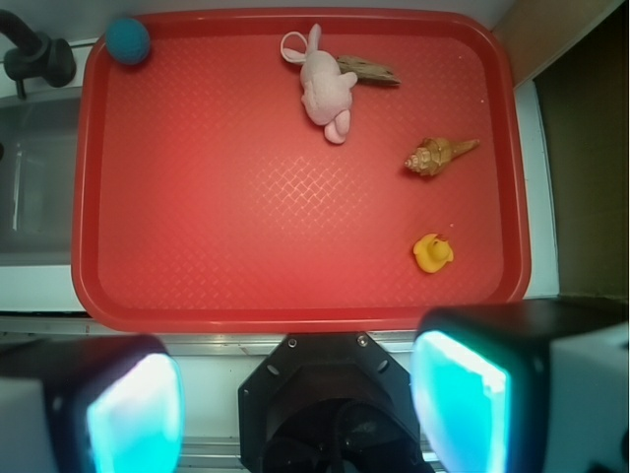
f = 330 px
- How far into the scene is the tray located at column 245, row 245, counting from the camera?
- 29.9cm or so.
- the camera and the spot at column 378, row 58 less than 20cm apart? True or false?
- false
- Can you tell how far the shell located at column 434, row 156 is from the camera?
- Somewhere near 29.4cm.
- Report the point-to-point distance between the tray located at column 245, row 245 and the shell located at column 434, row 156.
- It's about 19.2cm.
- What depth does the camera see the spot at column 583, row 275 at?
- The spot at column 583, row 275 sits about 27.3cm away.
